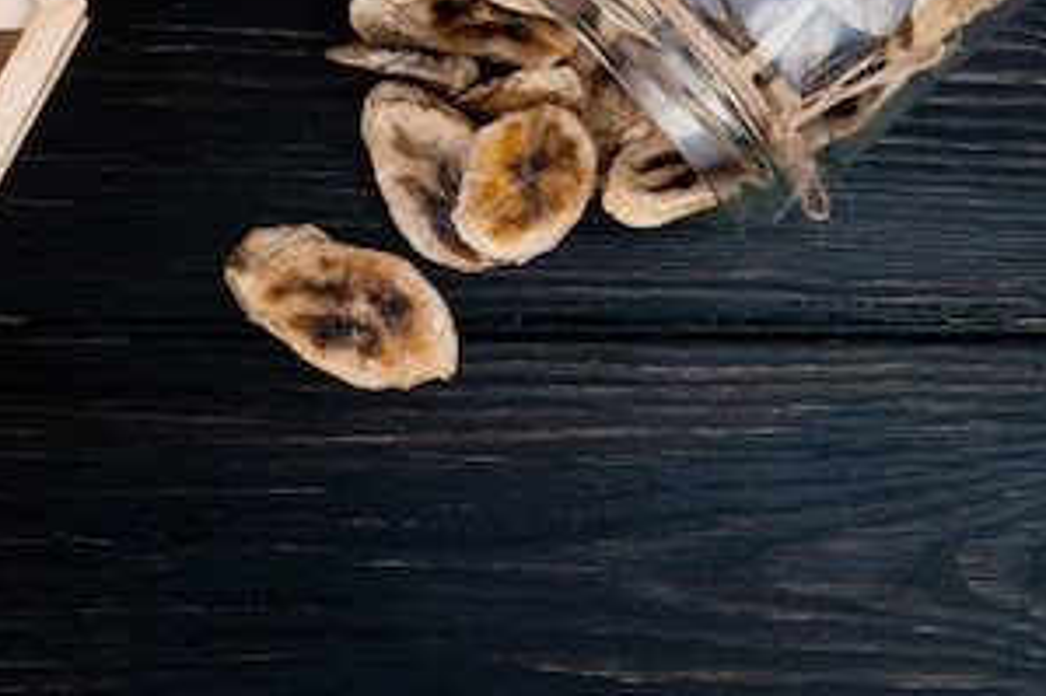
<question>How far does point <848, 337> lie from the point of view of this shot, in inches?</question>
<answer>25.4 in from the camera.</answer>
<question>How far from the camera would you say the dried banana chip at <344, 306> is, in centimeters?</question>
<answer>Depth: 63.3 cm.</answer>
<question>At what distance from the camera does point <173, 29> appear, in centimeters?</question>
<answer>I'd say 64.1 cm.</answer>
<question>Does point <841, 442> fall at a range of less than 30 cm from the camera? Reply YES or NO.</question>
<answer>NO.</answer>
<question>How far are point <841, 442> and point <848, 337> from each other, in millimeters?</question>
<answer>They're about 19 mm apart.</answer>
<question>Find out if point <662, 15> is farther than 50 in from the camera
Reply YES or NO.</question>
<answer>NO.</answer>
